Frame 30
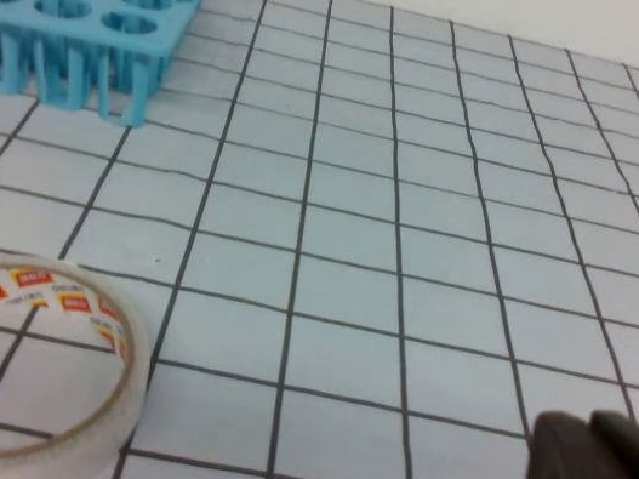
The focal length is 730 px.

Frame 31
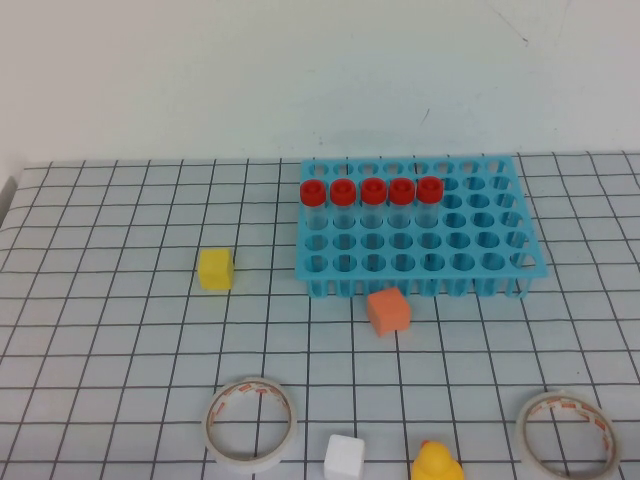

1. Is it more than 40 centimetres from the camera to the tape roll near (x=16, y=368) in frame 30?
no
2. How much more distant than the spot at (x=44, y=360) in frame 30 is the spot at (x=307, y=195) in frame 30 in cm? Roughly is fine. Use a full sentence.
The depth of the spot at (x=307, y=195) in frame 30 minus the depth of the spot at (x=44, y=360) in frame 30 comes out to 12 centimetres.
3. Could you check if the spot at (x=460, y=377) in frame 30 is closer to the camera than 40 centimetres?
yes
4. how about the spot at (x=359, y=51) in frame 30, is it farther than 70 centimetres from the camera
no
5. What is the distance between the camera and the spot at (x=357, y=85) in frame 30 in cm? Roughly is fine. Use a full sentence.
Along the camera's viewing axis, the spot at (x=357, y=85) in frame 30 is 48 centimetres out.
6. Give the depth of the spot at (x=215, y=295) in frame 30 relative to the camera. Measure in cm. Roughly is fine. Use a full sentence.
The z-distance from the camera to the spot at (x=215, y=295) in frame 30 is 30 centimetres.
